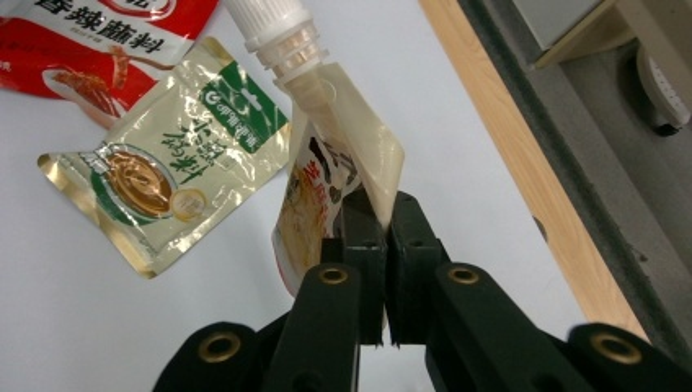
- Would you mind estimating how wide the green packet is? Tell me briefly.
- Something like 11.9 cm.
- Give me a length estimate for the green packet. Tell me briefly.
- Approximately 17.4 cm.
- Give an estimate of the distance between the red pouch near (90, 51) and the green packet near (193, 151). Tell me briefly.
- Around 12.4 cm.
